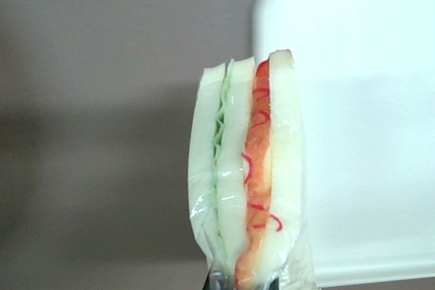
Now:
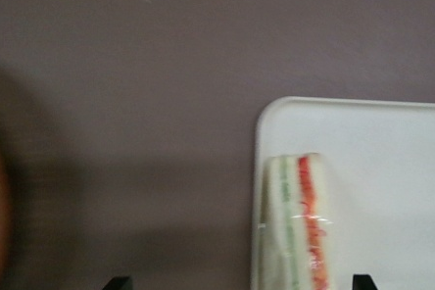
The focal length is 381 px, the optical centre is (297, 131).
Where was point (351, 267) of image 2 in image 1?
[364, 180]
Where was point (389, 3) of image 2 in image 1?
out of view
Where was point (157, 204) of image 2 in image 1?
[136, 107]
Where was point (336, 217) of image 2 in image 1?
[349, 122]
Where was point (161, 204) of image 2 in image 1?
[141, 107]
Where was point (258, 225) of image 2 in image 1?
hidden
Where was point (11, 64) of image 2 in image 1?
out of view
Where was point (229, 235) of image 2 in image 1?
hidden
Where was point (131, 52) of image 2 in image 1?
out of view
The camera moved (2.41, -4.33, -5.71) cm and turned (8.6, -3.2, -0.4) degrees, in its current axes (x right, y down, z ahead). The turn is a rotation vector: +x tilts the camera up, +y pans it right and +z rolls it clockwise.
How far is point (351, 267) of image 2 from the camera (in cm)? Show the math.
Match in image 1: (364, 180)
Lens distortion: small
With the camera's turn undone = (364, 180) rotated by (-8.6, 3.2, 0.4) degrees = (388, 241)
Disparity in x = 388 - 351 = 37 px
Pixels from centre = 388 - 297 = 91 px
Depth = (focal length * move right - pixels from centre * move ahead) / disparity = (381 * 2.41 - 91 * (-5.71)) / 37 = (918.21 - (-519.61)) / 37 = 1437.82 / 37 = 38.9 cm
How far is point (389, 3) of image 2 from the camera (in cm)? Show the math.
Match in image 1: out of view, so can't triangulate
Depth by eye ~ 38.2 cm
